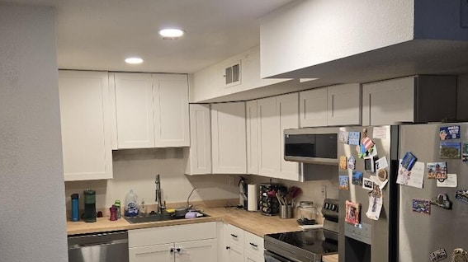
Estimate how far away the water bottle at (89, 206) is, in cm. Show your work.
Opposite edges: (90, 189), (90, 222)
Actual span: about 31.6 cm
Span in pixels = 222 - 189 = 33 px
Focal length: about 460 px
Depth = focal length * actual span / span in pixels = 460 * 31.6 / 33 = 440.5 cm
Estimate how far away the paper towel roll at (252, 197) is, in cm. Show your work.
Opposite edges: (252, 183), (252, 211)
Actual span: about 28.6 cm
Span in pixels = 211 - 183 = 28 px
Depth = focal length * actual span / span in pixels = 460 * 28.6 / 28 = 469.9 cm
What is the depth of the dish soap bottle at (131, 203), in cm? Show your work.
Opposite edges: (130, 190), (130, 217)
Actual span: about 28.4 cm
Span in pixels = 217 - 190 = 27 px
Depth = focal length * actual span / span in pixels = 460 * 28.4 / 27 = 483.9 cm
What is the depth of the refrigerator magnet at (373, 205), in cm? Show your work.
Opposite edges: (378, 190), (372, 220)
Actual span: about 13.9 cm
Span in pixels = sqrt((378 - 372)^2 + (220 - 190)^2) = 31 px
Depth = focal length * actual span / span in pixels = 460 * 13.9 / 31 = 206.3 cm
